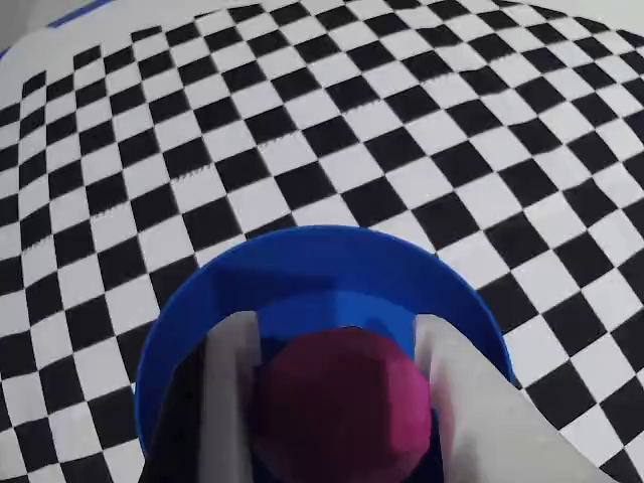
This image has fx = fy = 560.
> Estimate the camera's range to the surface at (178, 153). Report lengths in centimeters. Roughly is fine.
24 centimetres
> How far does the surface at (400, 97) lie from the point of view of this shot in centimeters? Roughly is fine.
25 centimetres
> The surface at (614, 346) to the surface at (403, 180), how far in centimeters? Roughly is fine.
11 centimetres
> what is distance between the surface at (524, 87) and the surface at (178, 153)
Report lengths in centimeters. Roughly is fine.
17 centimetres
> How far is the surface at (285, 414) from where the picture was taken in centimeters? Roughly is fine.
9 centimetres
> Out of the surface at (271, 436) and the surface at (614, 346), which is closer in?
The surface at (271, 436)
